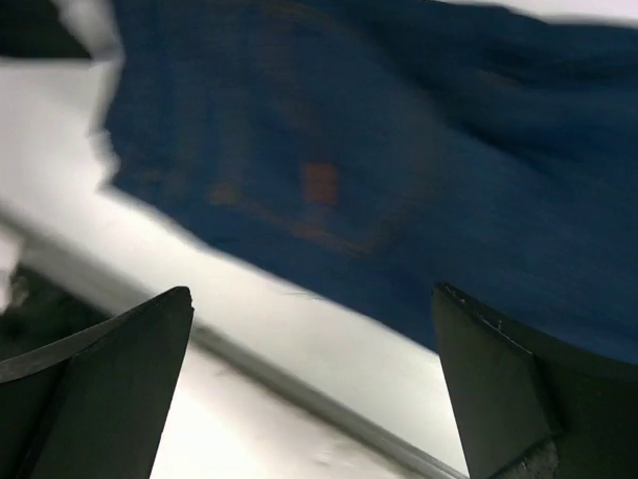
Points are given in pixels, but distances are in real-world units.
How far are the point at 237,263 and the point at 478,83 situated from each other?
0.697ft

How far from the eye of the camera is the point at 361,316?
0.291m

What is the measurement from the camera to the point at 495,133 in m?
0.232

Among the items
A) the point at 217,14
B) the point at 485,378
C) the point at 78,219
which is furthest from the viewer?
the point at 78,219

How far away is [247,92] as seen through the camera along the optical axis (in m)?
0.300

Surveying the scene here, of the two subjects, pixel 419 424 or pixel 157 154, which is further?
pixel 157 154

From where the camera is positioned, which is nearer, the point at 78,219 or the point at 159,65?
the point at 159,65

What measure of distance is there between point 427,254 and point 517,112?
9.6 cm

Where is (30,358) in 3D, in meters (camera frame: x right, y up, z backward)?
(-0.060, -0.025, -0.086)

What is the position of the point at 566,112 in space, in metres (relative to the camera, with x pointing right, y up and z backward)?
(0.132, 0.068, -0.216)

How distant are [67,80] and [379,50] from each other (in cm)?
31.1

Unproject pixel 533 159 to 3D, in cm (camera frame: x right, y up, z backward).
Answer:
(11.9, 4.4, -22.5)

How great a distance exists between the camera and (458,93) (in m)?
0.238

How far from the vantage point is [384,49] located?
10.03 inches

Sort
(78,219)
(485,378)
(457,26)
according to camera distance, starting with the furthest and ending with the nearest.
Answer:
(78,219), (457,26), (485,378)

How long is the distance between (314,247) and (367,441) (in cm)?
14.6

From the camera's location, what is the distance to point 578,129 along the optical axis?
0.214 metres

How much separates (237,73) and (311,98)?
0.065 m

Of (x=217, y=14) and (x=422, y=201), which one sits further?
(x=217, y=14)

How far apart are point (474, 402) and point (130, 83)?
0.362 meters

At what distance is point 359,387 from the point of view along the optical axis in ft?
0.970

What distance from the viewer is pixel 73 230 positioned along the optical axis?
40.8 cm

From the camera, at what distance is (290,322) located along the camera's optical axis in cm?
31.5
